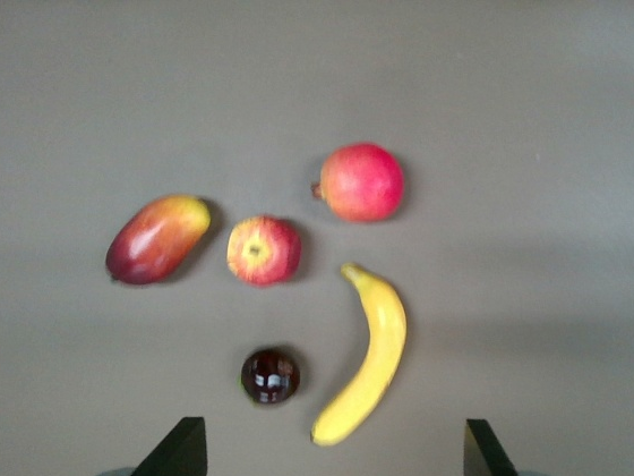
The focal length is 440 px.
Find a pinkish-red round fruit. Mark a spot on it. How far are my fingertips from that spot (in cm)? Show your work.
Where the fingertips would meet: at (334, 442), depth ≈ 16.4 cm
Pinkish-red round fruit: at (361, 180), depth ≈ 38.9 cm
Forward = object depth − fingertip depth = 38.9 − 16.4 = 22.5 cm
Right of the fingertips ≈ 1.0 cm
Down from the fingertips ≈ -14.7 cm
Straight-line distance = √(forward² + right² + down²) = √(22.5² + 1.0² + (-14.7)²) = 26.9 cm
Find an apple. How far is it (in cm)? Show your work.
Location: (264, 248)
Opposite edges: (226, 251), (300, 251)
Apparent size = 300 − 226 = 74 px
Physical size ≈ 6.9 cm
Depth = focal length × physical size ÷ apparent size = 440 × 6.9 ÷ 74 = 41.0 cm
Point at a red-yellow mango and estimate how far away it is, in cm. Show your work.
Location: (156, 237)
Opposite edges: (116, 280), (198, 199)
Apparent size = √((198 − 116)² + (280 − 199)²) = 115 px
Physical size ≈ 11.9 cm
Depth = focal length × physical size ÷ apparent size = 440 × 11.9 ÷ 115 = 45.5 cm
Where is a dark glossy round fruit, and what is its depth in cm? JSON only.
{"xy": [271, 376], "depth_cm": 43.6}
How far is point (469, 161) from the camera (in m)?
0.446
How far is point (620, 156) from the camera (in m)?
0.431
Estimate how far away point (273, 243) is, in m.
0.411
